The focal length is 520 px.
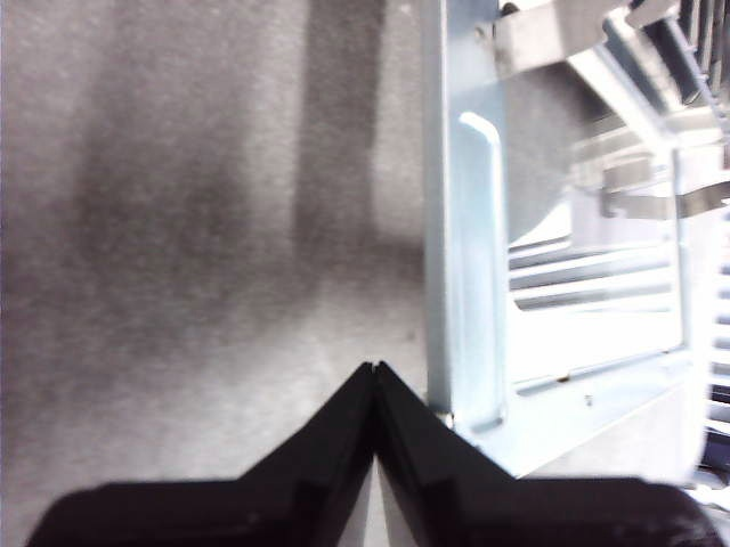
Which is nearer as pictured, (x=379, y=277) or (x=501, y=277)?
(x=501, y=277)

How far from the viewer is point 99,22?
0.112 meters

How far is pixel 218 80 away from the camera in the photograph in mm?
135

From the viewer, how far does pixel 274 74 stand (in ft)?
0.486

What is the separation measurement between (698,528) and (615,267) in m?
0.275

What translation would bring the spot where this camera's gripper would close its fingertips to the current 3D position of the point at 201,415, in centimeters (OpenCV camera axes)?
(-4.6, 0.7, 1.3)

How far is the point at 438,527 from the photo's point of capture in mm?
61

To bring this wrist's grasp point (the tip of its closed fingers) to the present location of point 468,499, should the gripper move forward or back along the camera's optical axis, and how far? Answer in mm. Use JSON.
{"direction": "back", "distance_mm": 69}

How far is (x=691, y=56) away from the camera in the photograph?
25.5 centimetres

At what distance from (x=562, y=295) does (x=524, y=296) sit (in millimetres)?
36

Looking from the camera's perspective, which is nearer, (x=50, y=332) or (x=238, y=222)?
(x=50, y=332)

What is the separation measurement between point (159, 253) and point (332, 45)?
0.288 feet

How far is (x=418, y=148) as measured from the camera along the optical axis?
0.667 ft

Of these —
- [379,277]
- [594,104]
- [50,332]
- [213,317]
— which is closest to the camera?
[50,332]

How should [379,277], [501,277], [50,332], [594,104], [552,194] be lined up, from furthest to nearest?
[594,104] → [552,194] → [379,277] → [501,277] → [50,332]

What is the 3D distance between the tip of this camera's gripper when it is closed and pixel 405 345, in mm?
82

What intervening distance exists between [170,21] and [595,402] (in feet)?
0.720

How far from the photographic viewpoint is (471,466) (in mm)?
81

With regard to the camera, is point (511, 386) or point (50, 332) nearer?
point (50, 332)

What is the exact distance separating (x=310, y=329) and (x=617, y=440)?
283 millimetres

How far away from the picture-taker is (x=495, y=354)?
0.510 ft

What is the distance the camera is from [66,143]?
0.108 metres

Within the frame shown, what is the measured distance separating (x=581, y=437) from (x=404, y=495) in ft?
0.481

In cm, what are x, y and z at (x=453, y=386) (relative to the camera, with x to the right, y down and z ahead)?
(2.1, 2.9, 13.3)

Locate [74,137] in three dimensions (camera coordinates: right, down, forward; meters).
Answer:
(-0.063, -0.029, 0.110)

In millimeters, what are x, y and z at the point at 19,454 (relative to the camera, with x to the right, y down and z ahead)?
(-71, 36, 105)

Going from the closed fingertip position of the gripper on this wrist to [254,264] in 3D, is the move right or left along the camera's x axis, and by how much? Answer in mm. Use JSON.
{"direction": "left", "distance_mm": 35}
